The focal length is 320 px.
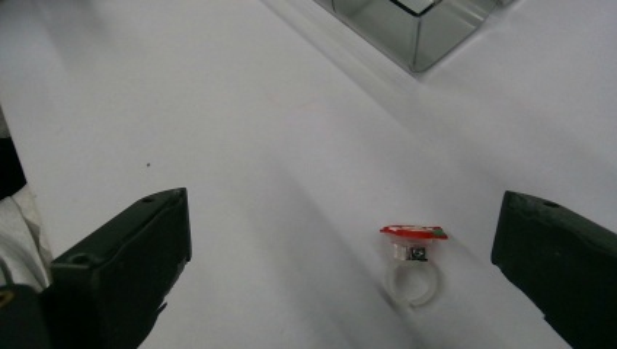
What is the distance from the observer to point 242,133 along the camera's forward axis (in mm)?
178

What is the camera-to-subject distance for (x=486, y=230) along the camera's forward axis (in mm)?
133

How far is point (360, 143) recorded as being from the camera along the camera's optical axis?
0.160m

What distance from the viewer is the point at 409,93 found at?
16.4cm

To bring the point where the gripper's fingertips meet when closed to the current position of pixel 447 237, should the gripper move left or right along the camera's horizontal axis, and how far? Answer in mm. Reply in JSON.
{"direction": "right", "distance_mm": 49}

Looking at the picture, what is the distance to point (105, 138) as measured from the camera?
200 millimetres

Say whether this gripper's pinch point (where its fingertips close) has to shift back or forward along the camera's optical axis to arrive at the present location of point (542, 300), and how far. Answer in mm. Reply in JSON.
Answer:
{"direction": "back", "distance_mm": 39}

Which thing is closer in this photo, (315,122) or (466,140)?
(466,140)

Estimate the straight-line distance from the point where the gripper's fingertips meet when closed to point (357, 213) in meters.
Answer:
0.039

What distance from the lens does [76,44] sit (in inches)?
9.51

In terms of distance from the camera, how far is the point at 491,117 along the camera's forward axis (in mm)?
150

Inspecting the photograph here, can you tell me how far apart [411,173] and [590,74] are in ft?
0.314

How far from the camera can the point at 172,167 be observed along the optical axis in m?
0.180

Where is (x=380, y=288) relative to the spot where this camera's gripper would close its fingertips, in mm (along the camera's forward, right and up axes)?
(22, 22, -40)

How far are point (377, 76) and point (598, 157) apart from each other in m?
0.105

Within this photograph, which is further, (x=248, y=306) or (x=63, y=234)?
(x=63, y=234)

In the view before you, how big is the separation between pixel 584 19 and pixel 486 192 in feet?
0.350

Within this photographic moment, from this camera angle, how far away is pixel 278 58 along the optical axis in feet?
0.628

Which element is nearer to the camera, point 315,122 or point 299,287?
point 299,287

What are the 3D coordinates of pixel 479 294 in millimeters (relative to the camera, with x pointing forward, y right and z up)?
(125, 69, -47)

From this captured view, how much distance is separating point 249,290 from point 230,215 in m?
0.038

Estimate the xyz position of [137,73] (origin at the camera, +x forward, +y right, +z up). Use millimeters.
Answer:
(214, -116, 70)

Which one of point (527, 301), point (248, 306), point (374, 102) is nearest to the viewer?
point (527, 301)

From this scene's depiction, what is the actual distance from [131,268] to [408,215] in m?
0.113

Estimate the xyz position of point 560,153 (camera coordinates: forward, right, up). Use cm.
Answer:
(13.7, 11.1, 1.0)

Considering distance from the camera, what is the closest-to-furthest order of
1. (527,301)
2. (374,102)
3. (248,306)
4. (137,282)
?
(137,282)
(527,301)
(248,306)
(374,102)

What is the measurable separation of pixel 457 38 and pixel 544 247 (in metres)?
0.126
